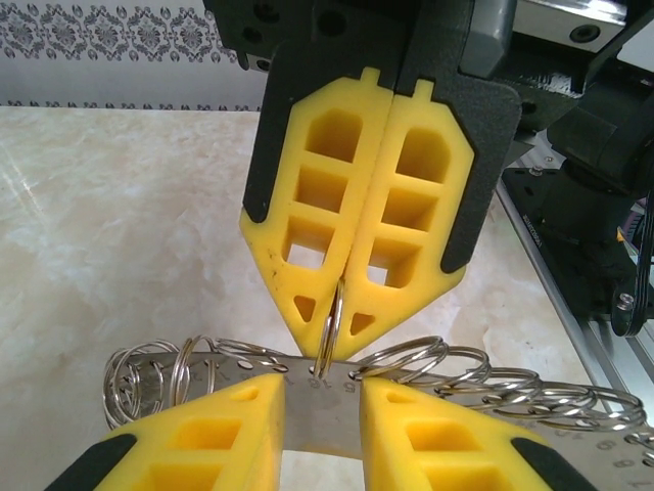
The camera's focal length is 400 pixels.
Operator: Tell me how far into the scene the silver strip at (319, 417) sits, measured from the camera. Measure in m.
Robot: 0.104 meters
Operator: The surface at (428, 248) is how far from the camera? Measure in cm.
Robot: 8.8 centimeters
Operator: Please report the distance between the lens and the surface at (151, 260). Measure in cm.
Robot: 34.3 centimeters
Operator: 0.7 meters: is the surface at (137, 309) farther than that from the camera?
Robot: no
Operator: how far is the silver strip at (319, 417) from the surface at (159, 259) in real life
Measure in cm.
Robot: 27.9 centimeters
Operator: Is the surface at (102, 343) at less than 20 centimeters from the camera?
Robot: no
